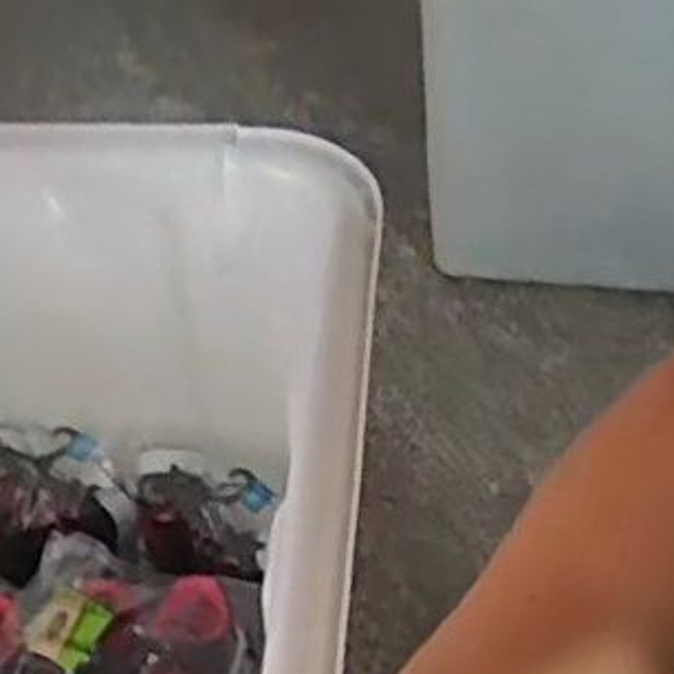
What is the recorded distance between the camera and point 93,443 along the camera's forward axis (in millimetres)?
1036

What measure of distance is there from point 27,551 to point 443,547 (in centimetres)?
59.0

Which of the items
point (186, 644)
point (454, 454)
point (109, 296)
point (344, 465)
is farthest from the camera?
point (454, 454)

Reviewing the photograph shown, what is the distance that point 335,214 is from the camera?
912 mm

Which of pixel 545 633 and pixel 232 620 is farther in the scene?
pixel 232 620

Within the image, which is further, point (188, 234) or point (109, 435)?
point (109, 435)

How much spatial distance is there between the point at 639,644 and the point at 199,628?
56.0cm

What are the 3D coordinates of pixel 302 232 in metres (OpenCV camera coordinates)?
(-0.025, -0.078, 0.931)

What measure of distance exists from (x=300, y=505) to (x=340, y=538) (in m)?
0.028

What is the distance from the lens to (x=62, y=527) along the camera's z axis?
3.268 feet

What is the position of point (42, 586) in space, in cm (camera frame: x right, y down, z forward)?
(-22.7, 19.3, 95.0)

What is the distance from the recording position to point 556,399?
1.693 metres

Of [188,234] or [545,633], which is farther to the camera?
[188,234]

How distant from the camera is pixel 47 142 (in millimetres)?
916

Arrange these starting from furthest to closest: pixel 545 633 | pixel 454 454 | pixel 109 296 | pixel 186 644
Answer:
1. pixel 454 454
2. pixel 109 296
3. pixel 186 644
4. pixel 545 633

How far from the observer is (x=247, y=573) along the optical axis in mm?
1009

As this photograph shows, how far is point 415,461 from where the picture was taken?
159.3 centimetres

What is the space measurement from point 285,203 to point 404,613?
0.665 meters

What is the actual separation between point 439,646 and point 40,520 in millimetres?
723

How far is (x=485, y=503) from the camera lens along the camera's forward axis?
1.540 m

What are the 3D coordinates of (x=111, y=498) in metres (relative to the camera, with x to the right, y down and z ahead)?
(-0.191, 0.137, 1.042)

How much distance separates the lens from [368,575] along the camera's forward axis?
144.9cm

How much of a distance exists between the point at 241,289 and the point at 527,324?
0.912 meters
